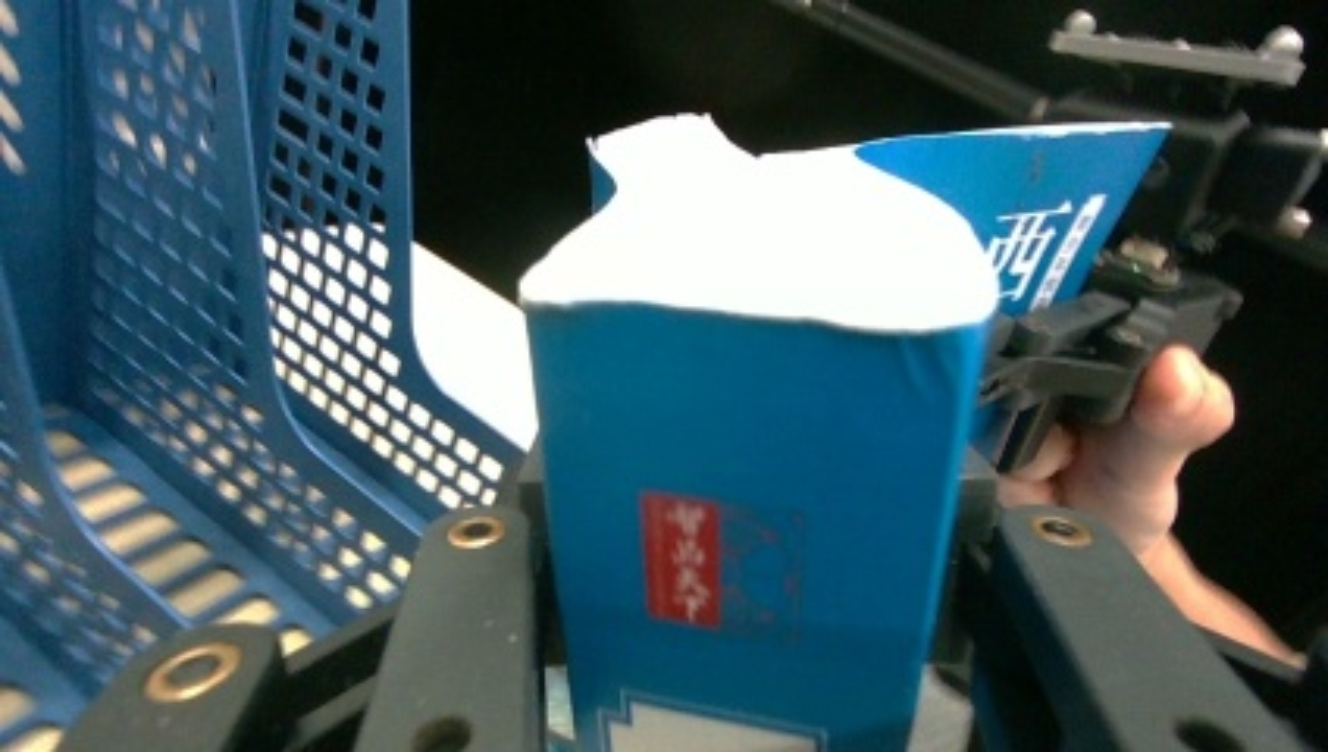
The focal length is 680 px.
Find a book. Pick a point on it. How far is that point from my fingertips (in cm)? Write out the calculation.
Where the fingertips would meet: at (722, 421), depth ≈ 11.4 cm
Book: at (753, 518), depth ≈ 6.6 cm
Forward = object depth - fingertip depth = 6.6 - 11.4 = -4.8 cm
Right of the fingertips ≈ -0.1 cm
Down from the fingertips ≈ 0.6 cm
Distance = √(forward² + right² + down²) = √((-4.8)² + (-0.1)² + 0.6²) = 4.8 cm
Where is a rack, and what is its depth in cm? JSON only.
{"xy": [189, 314], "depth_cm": 30.1}
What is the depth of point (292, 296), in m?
0.39
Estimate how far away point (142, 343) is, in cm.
32.0
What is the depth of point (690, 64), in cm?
104.3
